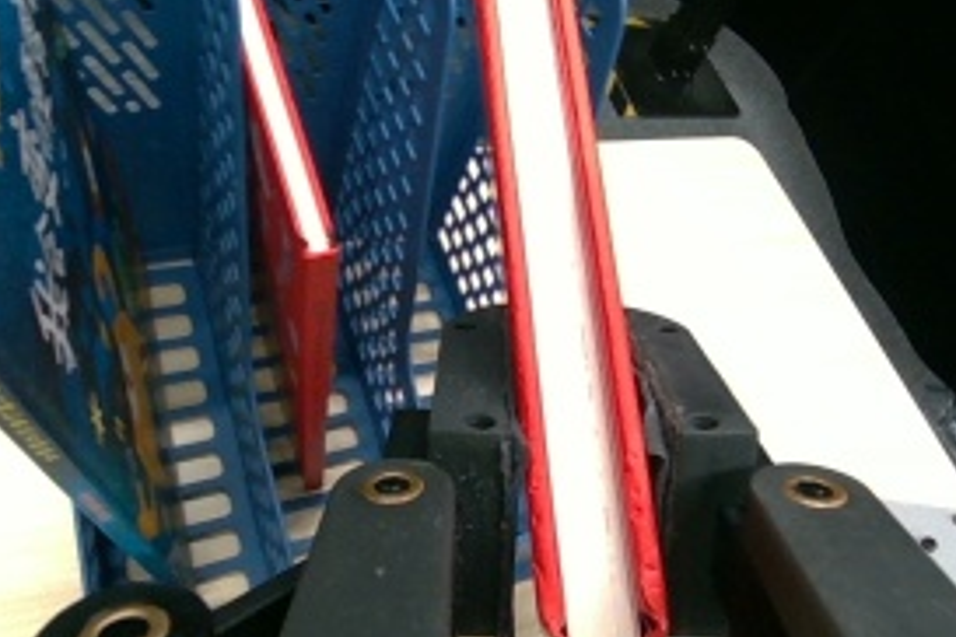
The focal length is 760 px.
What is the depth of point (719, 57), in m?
1.902
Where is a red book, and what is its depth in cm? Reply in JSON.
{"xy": [597, 554], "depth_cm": 8.3}
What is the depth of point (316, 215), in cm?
24.5
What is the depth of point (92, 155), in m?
0.343
